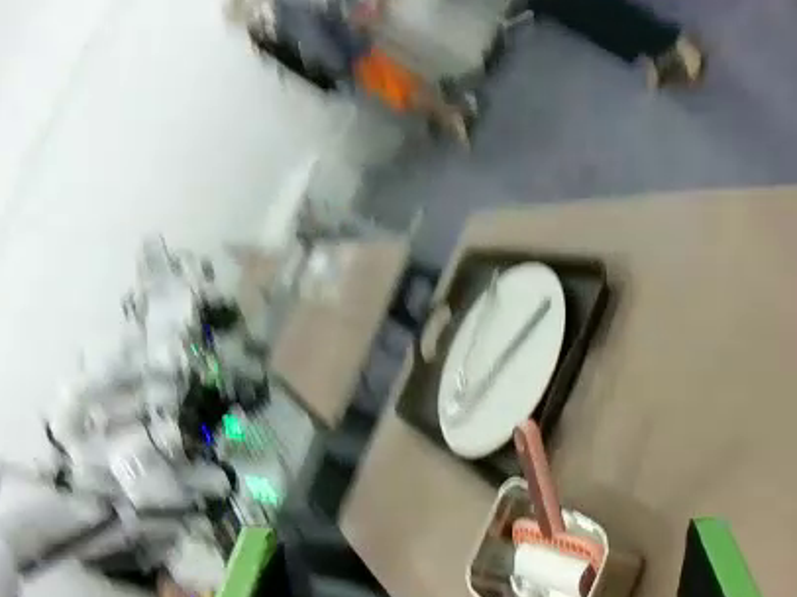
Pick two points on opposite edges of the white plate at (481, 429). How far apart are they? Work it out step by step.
Physical size ≈ 25.5 cm
Edge pixels: (456, 451), (547, 268)
Apparent size = √((547 - 456)² + (451 - 268)²) = 204 px
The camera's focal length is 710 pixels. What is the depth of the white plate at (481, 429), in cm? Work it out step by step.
Depth = focal length · physical size / apparent size = 710 · 25.5 / 204 = 88.8 cm
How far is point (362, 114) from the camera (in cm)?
489.4
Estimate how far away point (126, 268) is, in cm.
471.4
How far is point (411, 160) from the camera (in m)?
4.572
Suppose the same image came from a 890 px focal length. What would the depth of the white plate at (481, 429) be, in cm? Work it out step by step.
Depth = focal length · physical size / apparent size = 890 · 25.5 / 204 = 111.2 cm
